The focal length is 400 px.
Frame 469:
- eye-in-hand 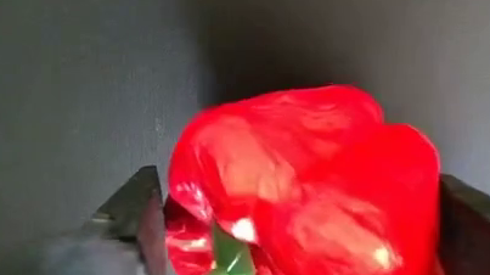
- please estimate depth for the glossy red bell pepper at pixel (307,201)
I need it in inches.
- 3.4 in.
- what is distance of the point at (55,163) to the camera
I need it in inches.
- 7.3 in.
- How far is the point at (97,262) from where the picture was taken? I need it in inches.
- 2.4 in.
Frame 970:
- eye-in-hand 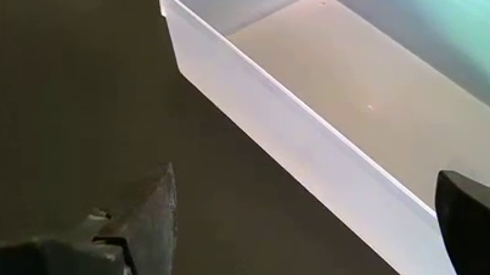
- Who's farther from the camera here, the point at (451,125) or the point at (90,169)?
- The point at (451,125).
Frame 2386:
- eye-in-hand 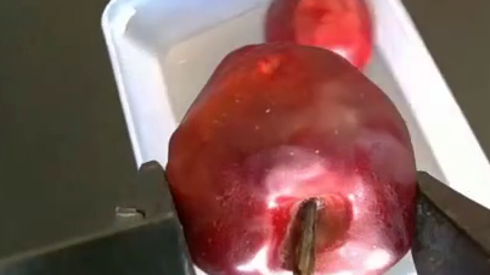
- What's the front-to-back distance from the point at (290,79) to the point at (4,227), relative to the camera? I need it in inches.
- 10.9 in.
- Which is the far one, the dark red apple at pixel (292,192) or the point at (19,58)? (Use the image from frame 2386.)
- The point at (19,58).
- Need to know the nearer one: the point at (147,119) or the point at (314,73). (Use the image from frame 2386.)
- The point at (314,73).
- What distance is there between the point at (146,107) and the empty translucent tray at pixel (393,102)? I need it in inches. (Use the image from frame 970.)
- 7.4 in.
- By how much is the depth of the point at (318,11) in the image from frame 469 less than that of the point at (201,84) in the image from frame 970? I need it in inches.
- 5.9 in.
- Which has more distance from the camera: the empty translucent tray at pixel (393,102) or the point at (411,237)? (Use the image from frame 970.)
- The empty translucent tray at pixel (393,102).
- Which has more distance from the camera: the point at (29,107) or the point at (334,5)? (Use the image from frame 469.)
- The point at (29,107).
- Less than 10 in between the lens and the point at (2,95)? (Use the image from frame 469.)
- Yes.
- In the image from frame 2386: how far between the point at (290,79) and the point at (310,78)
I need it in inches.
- 0.2 in.
